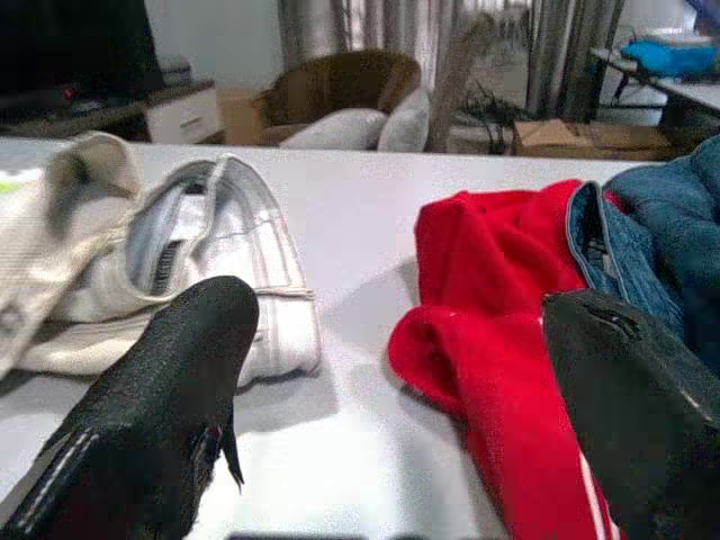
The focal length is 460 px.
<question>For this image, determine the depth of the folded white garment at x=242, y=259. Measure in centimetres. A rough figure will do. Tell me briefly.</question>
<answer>Approximately 32 centimeters.</answer>
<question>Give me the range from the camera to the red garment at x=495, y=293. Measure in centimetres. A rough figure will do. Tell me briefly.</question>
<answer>Close to 29 centimeters.</answer>
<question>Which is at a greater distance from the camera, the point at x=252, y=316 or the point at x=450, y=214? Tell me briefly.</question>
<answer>Probably the point at x=450, y=214.</answer>
